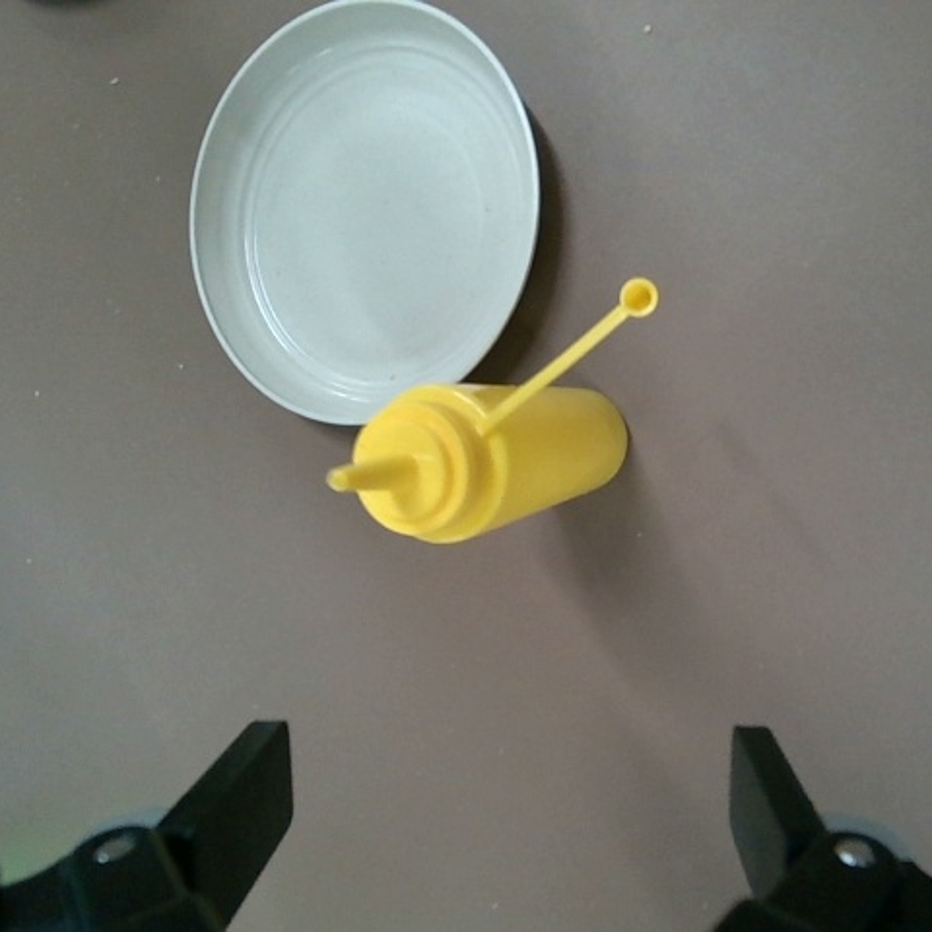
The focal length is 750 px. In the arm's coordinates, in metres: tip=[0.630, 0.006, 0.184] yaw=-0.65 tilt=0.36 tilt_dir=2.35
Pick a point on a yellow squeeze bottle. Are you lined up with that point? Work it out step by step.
Yellow squeeze bottle: at (548, 451)
Where the gripper would land: (683, 573)
Error right in the picture: about -0.028 m
Error up in the picture: about 0.059 m
Picture right, in the arm's axes = (cos(yaw), sin(yaw)) = (cos(-0.65), sin(-0.65)) = (0.796, -0.605)
Picture up, in the arm's axes = (-sin(yaw), cos(yaw)) = (0.605, 0.796)
Move = error right * picture right + error up * picture up = -0.028 * (0.796, -0.605) + 0.059 * (0.605, 0.796) = (0.013, 0.064) m
Goal = tip + move = (0.630, 0.006) + (0.013, 0.064) = (0.643, 0.070) m
Length of the move = sqrt(0.013^2 + 0.064^2) = 0.065 m
Lined up (within 0.02 m)? 0.065 >= 0.02, so no
